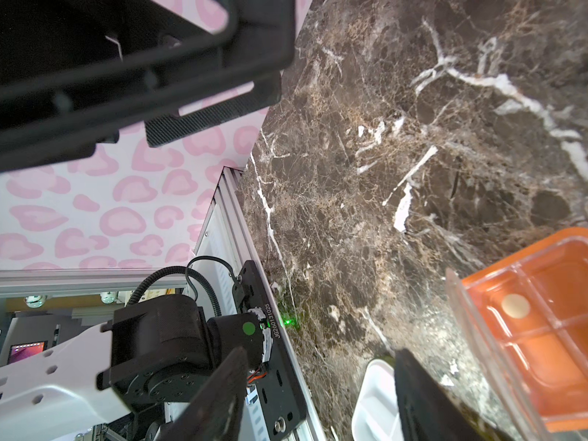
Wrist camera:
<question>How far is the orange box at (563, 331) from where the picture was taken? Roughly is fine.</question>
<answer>0.11 metres</answer>
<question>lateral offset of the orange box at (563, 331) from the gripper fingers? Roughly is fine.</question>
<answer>0.11 metres to the right</answer>
